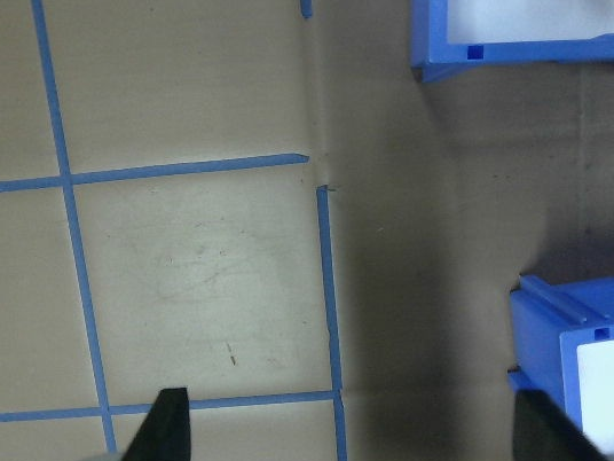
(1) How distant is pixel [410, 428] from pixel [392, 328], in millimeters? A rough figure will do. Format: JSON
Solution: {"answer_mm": 108}
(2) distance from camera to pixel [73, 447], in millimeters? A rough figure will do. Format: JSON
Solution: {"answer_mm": 551}
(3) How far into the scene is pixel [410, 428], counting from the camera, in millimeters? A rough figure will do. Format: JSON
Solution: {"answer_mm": 537}
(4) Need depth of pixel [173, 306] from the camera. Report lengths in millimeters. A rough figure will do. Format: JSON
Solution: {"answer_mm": 521}
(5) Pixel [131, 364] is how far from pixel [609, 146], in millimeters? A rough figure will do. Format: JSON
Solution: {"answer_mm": 500}
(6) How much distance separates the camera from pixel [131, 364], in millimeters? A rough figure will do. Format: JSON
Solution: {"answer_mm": 533}
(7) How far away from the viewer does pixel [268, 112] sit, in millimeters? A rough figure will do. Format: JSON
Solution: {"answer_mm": 485}
